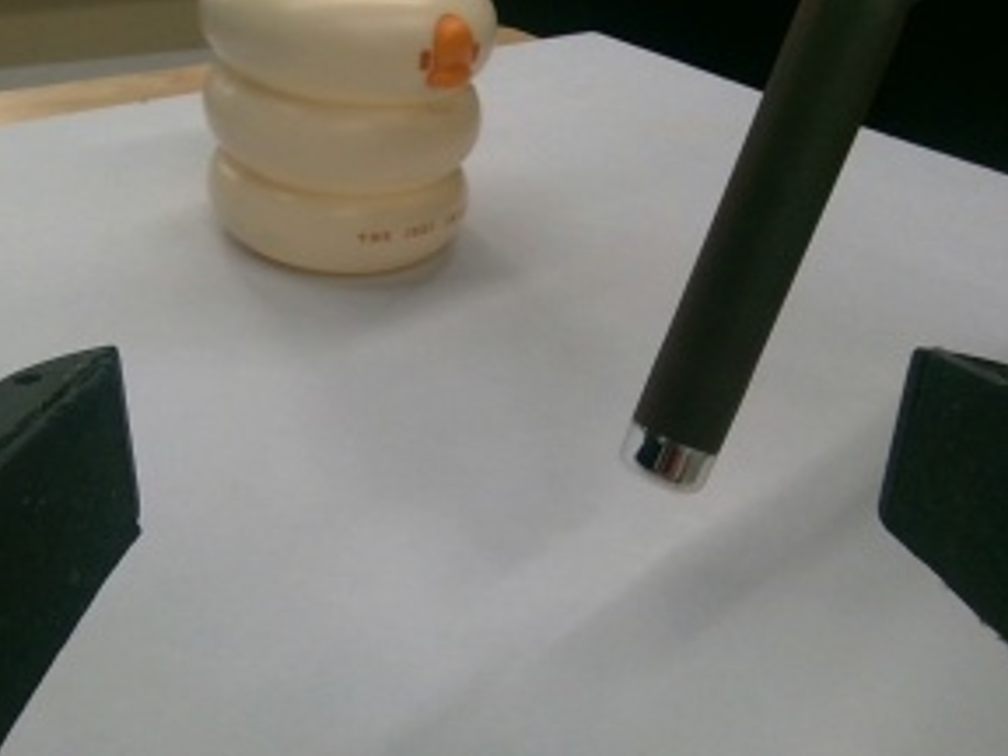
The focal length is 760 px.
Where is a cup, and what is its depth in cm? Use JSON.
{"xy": [348, 26], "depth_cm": 22.9}
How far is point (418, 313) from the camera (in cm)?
27.5
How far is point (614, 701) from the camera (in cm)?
16.5
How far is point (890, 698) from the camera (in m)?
0.173
